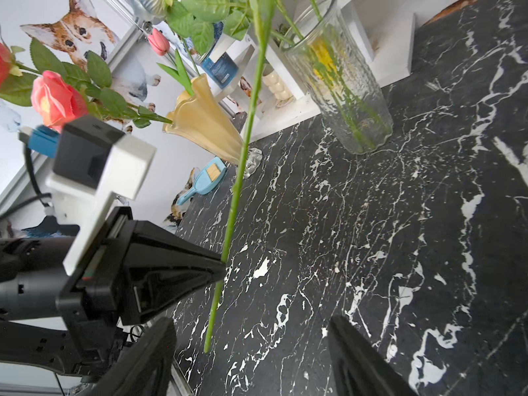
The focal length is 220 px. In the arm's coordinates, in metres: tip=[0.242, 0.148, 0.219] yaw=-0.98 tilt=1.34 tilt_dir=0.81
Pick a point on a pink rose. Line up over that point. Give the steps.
Pink rose: pixel (57, 101)
Going straight down, the gripper lands at: (405, 388)
Error right in the picture ≈ -0.197 m
Error up in the picture ≈ 0.255 m
Picture right, in the arm's axes = (cos(yaw), sin(yaw)) = (cos(-0.98), sin(-0.98)) = (0.557, -0.830)
Picture up, in the arm's axes = (-sin(yaw), cos(yaw)) = (0.830, 0.557)
Move = error right × picture right + error up × picture up = -0.197 × (0.557, -0.830) + 0.255 × (0.830, 0.557) = (0.102, 0.306) m
Goal = tip + move = (0.242, 0.148) + (0.102, 0.306) = (0.344, 0.454) m
Distance to move = √(0.102² + 0.306²) = 0.323 m
Already lined up (within 0.02 m)? 0.323 ≥ 0.02, so no
